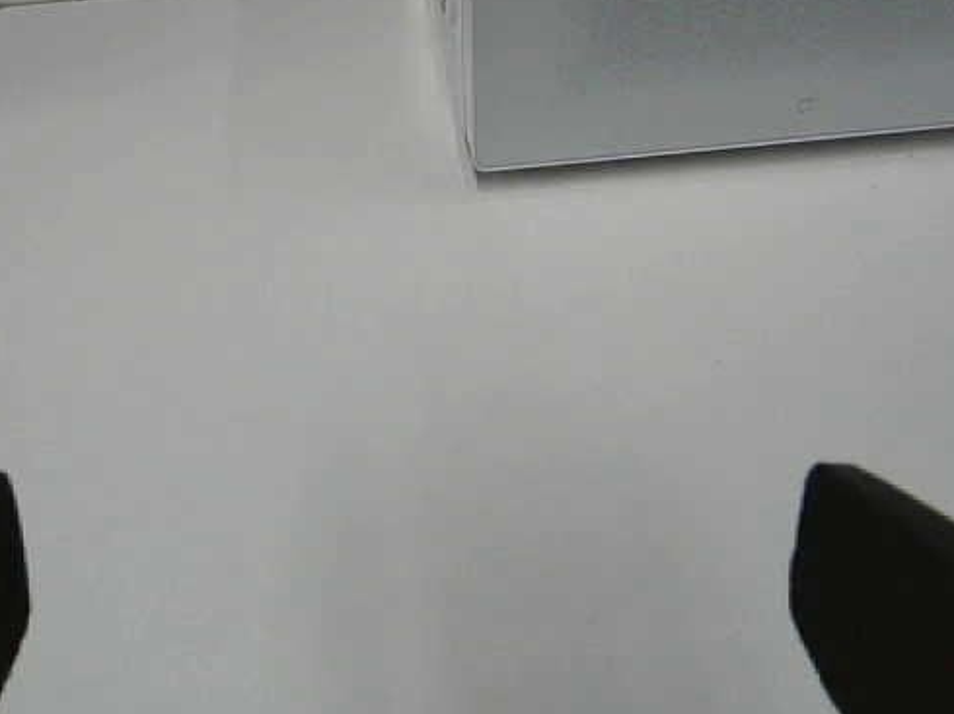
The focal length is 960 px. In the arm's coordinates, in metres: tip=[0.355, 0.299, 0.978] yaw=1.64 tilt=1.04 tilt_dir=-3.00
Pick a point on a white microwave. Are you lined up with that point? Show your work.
White microwave: at (727, 20)
Where the gripper would land, going straight down: below the image
Offset right in the image ≈ 0.131 m
Offset up in the image ≈ 0.327 m
Image right, in the arm's axes = (cos(yaw), sin(yaw)) = (cos(1.64), sin(1.64)) = (-0.069, 0.998)
Image up, in the arm's axes = (-sin(yaw), cos(yaw)) = (-0.998, -0.069)
Move = offset right × image right + offset up × image up = 0.131 × (-0.069, 0.998) + 0.327 × (-0.998, -0.069) = (-0.335, 0.108) m
New position = tip + move = (0.355, 0.299) + (-0.335, 0.108) = (0.020, 0.407) m
Length of the move = √((-0.335)² + 0.108²) = 0.352 m
Lined up (within 0.02 m)? 0.352 ≥ 0.02, so no
